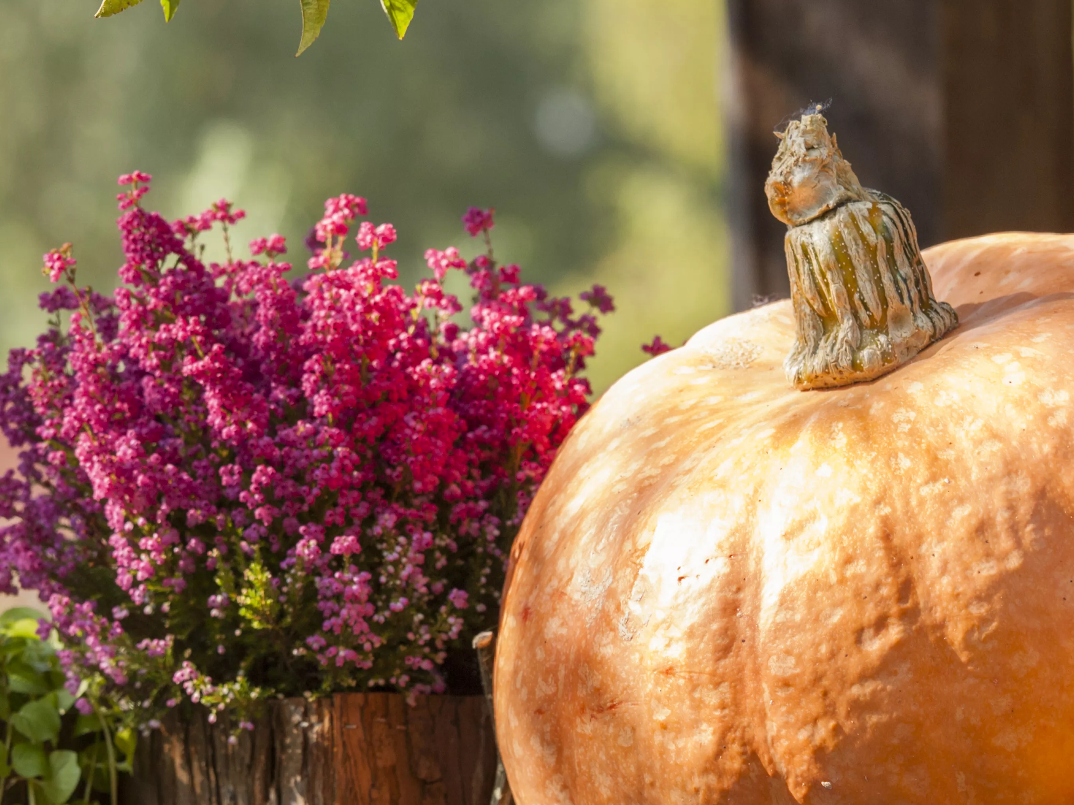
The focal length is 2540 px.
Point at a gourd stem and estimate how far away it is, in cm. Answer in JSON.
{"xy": [502, 782], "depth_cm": 91.7}
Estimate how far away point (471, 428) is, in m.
0.977
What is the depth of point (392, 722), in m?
0.939
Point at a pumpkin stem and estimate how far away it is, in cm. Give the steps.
Pixel: (849, 266)
Opposite edges: (801, 113), (881, 373)
Span in pixels = √((881 - 801)² + (373 - 113)²) = 272 px
Real span ≈ 8.9 cm
Distance = focal length · real span / span in pixels = 2540 · 8.9 / 272 = 83.1 cm
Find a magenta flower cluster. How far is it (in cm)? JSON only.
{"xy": [270, 459], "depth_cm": 93.2}
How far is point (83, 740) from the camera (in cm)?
98.4
